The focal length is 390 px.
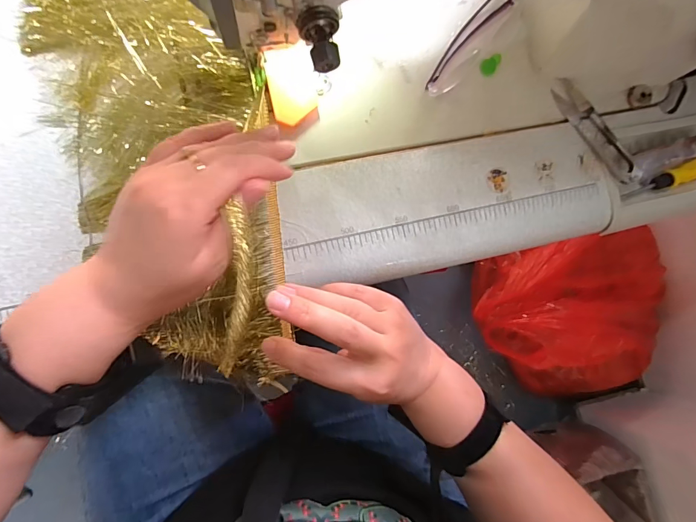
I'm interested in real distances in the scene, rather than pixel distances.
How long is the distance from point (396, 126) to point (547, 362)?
0.70 m

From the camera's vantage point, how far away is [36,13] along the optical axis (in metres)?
0.31

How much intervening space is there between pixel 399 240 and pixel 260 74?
0.19 meters

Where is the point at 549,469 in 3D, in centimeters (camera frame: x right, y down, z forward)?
(16.7, 17.3, 32.3)

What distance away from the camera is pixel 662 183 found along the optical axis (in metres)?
0.40

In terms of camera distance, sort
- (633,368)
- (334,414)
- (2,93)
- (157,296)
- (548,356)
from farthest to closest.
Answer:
(633,368), (548,356), (334,414), (2,93), (157,296)

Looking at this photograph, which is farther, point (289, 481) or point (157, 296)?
point (289, 481)

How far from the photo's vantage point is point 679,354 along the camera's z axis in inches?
39.19

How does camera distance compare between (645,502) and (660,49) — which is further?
(645,502)

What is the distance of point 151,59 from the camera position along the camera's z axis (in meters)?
0.32

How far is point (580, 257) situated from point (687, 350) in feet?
1.36

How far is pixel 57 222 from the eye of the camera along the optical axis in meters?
0.31

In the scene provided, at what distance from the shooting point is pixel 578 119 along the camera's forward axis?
38.3 centimetres

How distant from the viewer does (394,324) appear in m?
0.27

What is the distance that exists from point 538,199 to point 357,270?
0.19 metres

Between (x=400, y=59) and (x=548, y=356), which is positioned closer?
(x=400, y=59)

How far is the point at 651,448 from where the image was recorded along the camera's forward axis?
2.762 feet

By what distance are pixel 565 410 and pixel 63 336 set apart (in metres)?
1.21

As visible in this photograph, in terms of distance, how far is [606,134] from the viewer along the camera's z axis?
384mm

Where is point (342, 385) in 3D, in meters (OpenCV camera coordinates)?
(-0.003, 0.081, 0.254)

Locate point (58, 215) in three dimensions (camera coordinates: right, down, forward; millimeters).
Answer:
(-230, -36, 310)

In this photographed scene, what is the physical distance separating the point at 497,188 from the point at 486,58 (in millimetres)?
125

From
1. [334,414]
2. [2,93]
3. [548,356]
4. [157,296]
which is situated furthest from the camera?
[548,356]
